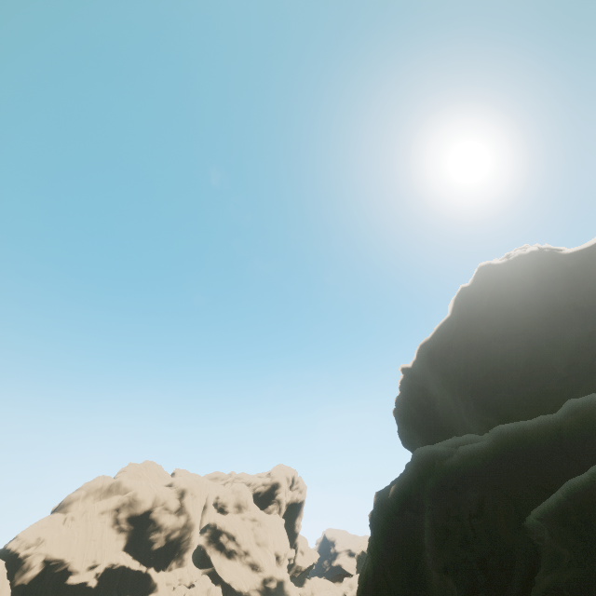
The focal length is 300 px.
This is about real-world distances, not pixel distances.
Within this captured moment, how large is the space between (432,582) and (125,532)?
249ft

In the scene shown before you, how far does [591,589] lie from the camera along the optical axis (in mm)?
12797

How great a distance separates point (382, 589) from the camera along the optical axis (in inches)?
919

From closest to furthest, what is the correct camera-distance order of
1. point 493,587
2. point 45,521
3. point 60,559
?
1. point 493,587
2. point 60,559
3. point 45,521

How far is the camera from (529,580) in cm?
1689

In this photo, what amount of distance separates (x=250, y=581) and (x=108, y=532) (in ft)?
125

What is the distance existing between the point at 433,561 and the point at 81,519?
266 feet

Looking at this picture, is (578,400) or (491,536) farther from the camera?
(578,400)

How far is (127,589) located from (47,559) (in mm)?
16279

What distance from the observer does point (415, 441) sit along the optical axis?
164 feet

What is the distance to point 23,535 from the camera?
60469 mm

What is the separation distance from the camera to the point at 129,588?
60.4 m

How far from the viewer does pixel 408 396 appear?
50781 millimetres

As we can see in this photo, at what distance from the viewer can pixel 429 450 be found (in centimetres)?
2425

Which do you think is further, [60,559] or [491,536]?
[60,559]

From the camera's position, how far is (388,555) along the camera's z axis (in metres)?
22.8

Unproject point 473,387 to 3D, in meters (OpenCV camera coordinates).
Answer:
(20.58, 10.54, 34.94)

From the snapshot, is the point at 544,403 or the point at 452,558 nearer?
the point at 452,558

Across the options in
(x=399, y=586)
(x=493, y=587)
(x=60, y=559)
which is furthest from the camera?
(x=60, y=559)

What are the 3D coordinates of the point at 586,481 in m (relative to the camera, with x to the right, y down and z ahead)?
(13.50, 8.62, 13.96)

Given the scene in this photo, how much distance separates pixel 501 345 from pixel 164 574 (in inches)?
3174

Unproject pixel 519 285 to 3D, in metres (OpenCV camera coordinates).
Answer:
(26.95, -1.53, 36.31)

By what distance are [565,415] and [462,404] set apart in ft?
57.8
